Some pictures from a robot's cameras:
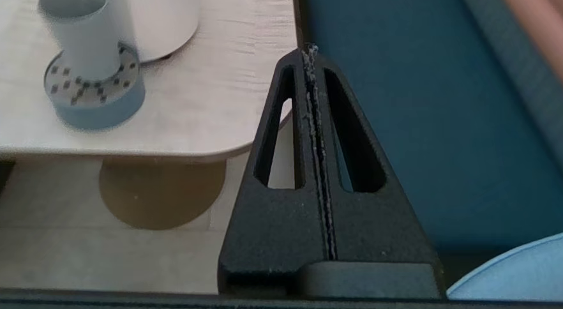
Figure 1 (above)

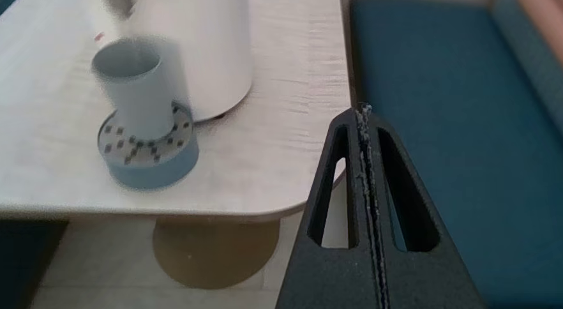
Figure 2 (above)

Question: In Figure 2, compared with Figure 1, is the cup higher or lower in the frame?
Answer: lower

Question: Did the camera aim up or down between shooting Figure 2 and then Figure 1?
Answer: down

